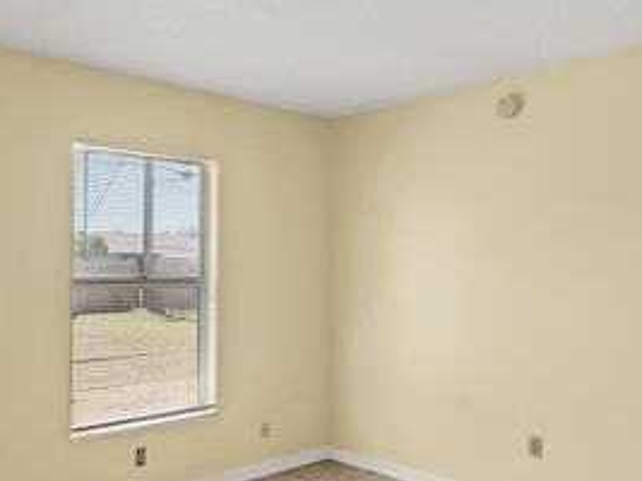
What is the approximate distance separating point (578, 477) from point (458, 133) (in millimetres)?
2073

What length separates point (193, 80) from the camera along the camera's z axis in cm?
393

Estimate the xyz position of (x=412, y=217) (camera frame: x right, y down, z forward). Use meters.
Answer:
(0.59, -0.14, 4.39)

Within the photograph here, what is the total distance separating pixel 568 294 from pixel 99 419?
2695 millimetres

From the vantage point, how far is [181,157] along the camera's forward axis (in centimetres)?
409

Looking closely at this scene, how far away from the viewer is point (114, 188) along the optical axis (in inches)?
151

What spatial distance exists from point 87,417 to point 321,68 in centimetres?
235

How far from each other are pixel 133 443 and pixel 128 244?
3.81 feet

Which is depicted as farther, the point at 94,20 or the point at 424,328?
the point at 424,328

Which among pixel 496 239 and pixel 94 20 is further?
pixel 496 239

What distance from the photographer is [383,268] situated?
4.56 metres

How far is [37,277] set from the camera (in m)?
3.41

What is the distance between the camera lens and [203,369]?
13.9 feet

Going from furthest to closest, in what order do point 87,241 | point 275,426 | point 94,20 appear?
point 275,426, point 87,241, point 94,20

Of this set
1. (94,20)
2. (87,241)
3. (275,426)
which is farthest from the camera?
(275,426)

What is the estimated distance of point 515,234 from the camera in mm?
3839

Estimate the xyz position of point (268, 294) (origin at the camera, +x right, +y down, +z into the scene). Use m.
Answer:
(-0.37, 0.38, 4.50)

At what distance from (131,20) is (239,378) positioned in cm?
233

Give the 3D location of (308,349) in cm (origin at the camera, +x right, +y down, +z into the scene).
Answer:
(-10, 79, 474)

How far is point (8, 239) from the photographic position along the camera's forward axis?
10.9 ft

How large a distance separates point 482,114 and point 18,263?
2736mm

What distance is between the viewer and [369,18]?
299cm
